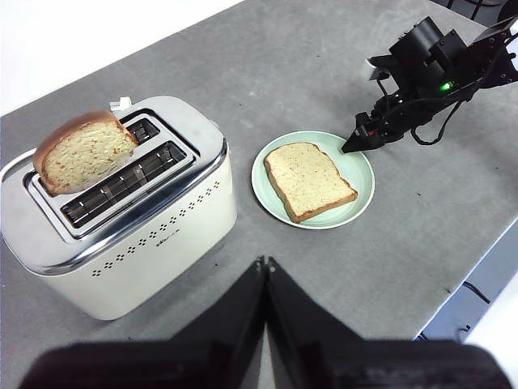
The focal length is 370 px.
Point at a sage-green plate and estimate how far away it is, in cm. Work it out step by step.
Location: (353, 166)
Edges: (252, 180), (374, 180)
Apparent span = 374 − 252 = 122 px
Physical span ≈ 20.5 cm
Depth = focal length × physical span / apparent span = 370 × 20.5 / 122 = 62.2 cm
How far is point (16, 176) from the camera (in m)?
0.41
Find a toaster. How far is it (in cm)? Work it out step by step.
Location: (108, 243)
Edges: (28, 271), (224, 140)
Apparent span = √((224 − 28)² + (271 − 140)²) = 236 px
Physical span ≈ 24.3 cm
Depth = focal length × physical span / apparent span = 370 × 24.3 / 236 = 38.1 cm
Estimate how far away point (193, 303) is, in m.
0.52
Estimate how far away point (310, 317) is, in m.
0.09
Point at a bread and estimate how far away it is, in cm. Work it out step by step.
Location: (304, 177)
Edges: (278, 194), (333, 164)
Apparent span = √((333 − 278)² + (194 − 164)²) = 63 px
Physical span ≈ 10.8 cm
Depth = focal length × physical span / apparent span = 370 × 10.8 / 63 = 63.4 cm
